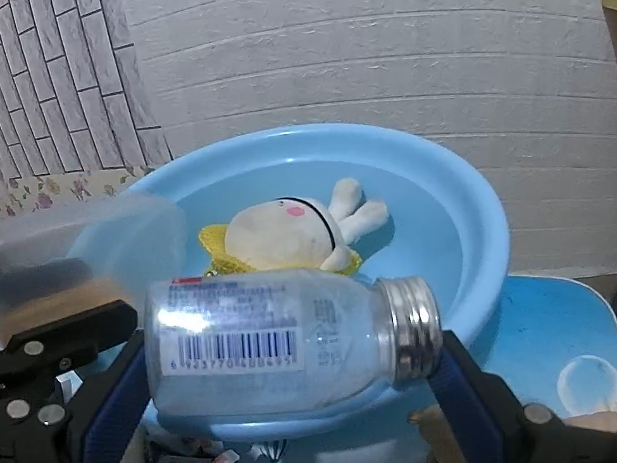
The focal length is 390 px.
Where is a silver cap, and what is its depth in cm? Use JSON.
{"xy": [416, 322], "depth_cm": 9.4}
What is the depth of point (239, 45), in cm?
63.9
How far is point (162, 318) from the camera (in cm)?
9.5
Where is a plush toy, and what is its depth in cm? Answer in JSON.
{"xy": [285, 233], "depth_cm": 23.9}
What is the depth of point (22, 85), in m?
0.768
